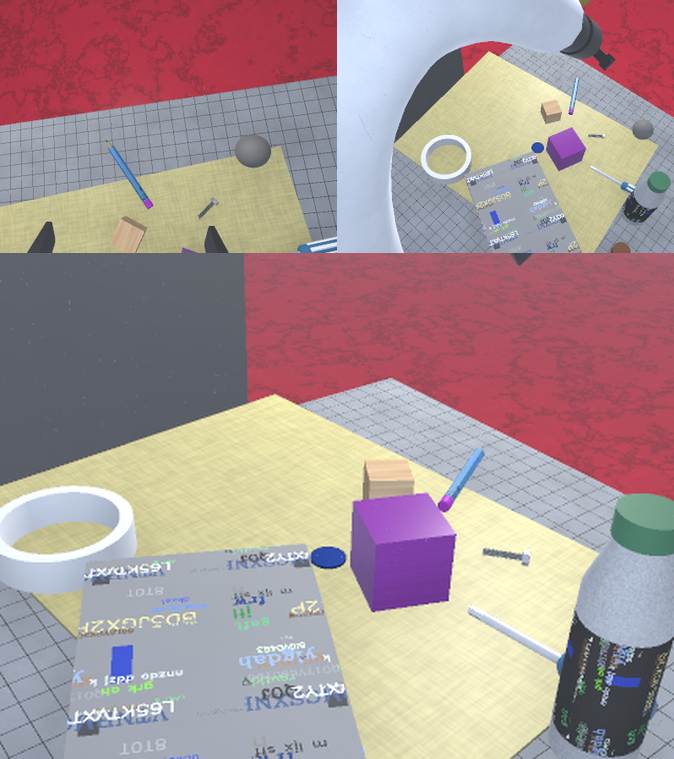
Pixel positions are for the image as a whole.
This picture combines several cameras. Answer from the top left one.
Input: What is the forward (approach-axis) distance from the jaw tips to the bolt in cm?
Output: 13.7
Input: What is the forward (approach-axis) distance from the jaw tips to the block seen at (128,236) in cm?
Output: 10.8
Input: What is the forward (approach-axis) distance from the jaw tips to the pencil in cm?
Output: 17.2
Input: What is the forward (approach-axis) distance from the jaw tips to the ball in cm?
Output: 15.3
